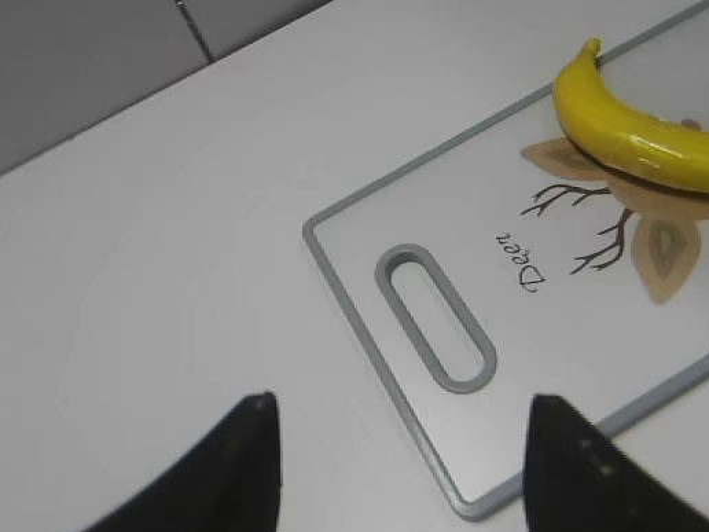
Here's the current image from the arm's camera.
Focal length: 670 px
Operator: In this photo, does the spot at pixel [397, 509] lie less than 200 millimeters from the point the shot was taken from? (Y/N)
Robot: N
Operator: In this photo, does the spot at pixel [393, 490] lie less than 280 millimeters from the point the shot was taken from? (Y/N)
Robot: N
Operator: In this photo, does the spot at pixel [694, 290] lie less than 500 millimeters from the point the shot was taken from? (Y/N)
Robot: Y
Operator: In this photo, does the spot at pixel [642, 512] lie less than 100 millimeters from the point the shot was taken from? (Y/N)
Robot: Y
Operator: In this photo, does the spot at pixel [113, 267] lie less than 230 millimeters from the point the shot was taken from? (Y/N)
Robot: N
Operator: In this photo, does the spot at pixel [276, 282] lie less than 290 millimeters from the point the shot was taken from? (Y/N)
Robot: N
